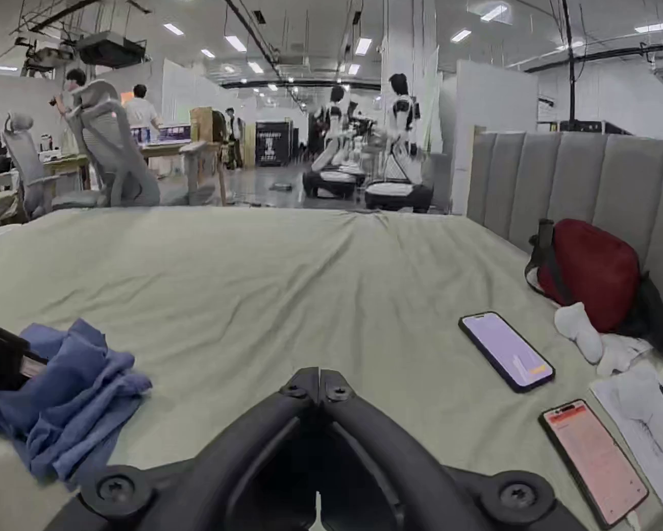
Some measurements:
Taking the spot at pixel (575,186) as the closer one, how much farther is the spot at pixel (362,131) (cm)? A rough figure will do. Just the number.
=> 282
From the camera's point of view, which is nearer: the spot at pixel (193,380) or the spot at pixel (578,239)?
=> spot at pixel (193,380)
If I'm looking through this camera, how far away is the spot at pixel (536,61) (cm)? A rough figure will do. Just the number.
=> 496
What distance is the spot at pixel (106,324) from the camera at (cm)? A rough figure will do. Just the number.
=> 35
